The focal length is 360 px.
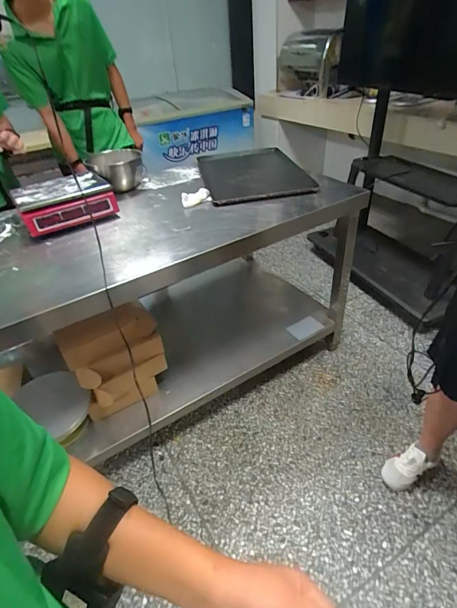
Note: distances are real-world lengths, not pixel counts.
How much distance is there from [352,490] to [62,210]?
53.48 inches

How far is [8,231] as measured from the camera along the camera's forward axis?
127.7 centimetres

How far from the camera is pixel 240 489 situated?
1.263 meters

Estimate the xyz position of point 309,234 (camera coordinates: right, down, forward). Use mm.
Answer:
(559, -479, 2494)

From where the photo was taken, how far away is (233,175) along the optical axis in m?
1.483

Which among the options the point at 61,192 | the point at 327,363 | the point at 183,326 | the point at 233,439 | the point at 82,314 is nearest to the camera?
the point at 82,314

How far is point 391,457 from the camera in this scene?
1.309 m

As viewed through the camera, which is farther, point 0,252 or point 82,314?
point 0,252

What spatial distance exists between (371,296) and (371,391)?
0.683m

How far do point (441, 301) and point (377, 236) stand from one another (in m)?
0.725

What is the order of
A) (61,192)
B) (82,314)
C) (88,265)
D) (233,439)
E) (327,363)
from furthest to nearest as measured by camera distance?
1. (327,363)
2. (233,439)
3. (61,192)
4. (88,265)
5. (82,314)

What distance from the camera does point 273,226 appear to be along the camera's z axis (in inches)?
44.92

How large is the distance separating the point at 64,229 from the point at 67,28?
100.6 centimetres

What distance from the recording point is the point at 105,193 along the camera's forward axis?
49.86 inches

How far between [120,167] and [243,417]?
1.133m

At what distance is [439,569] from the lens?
3.423ft

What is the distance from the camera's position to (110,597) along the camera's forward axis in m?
0.313

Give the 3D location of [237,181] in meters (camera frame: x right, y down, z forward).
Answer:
(0.039, -0.504, 1.490)

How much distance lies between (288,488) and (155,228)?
39.30 inches

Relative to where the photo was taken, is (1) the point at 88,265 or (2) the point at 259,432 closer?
(1) the point at 88,265

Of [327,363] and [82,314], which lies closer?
[82,314]

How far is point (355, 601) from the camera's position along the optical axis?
1001mm

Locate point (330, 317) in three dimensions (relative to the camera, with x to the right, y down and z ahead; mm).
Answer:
(474, 64, 1686)
